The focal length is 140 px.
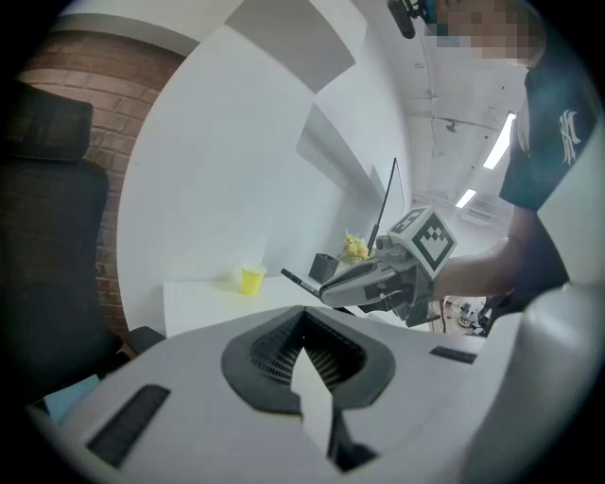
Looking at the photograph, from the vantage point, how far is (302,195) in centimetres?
77.5

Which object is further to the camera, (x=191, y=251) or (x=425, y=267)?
(x=191, y=251)

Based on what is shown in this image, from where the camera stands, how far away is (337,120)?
0.57 m

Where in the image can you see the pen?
[295, 279]

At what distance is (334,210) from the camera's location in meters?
1.04

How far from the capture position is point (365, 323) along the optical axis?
0.07 metres

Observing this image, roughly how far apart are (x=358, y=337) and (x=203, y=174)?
398 millimetres

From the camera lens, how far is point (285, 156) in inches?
16.62

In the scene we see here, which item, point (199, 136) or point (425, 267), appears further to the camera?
point (199, 136)

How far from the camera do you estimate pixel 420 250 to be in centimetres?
13.3

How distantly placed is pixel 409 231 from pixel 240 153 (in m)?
0.40

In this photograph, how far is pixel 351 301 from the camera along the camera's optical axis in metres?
0.16

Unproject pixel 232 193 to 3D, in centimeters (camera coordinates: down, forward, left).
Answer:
(-11.9, 34.8, 18.3)

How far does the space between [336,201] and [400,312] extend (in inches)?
37.26

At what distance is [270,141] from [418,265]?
0.46m

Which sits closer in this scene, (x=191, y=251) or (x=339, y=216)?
(x=191, y=251)

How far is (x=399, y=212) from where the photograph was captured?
1602mm

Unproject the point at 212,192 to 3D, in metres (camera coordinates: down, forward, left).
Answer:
(-0.113, 0.312, 0.220)
